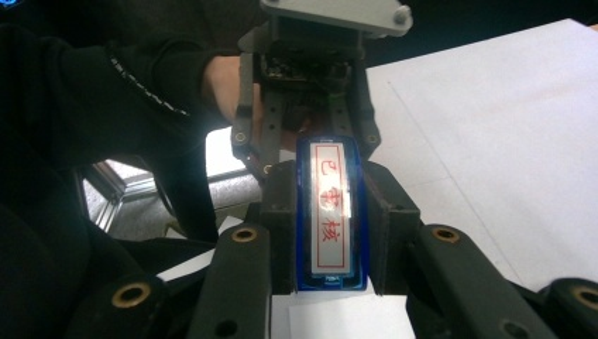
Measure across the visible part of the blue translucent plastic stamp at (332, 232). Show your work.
True span ~ 4.5 cm
Edges: (332, 137), (332, 288)
Span in pixels = 288 - 137 = 151 px
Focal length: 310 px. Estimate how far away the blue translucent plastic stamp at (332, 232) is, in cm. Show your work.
Depth = focal length * true span / span in pixels = 310 * 4.5 / 151 = 9.2 cm
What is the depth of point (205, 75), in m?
0.26
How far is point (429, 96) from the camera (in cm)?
40.5
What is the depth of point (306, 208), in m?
0.09
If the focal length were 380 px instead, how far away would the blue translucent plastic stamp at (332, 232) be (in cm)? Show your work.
Depth = focal length * true span / span in pixels = 380 * 4.5 / 151 = 11.3 cm
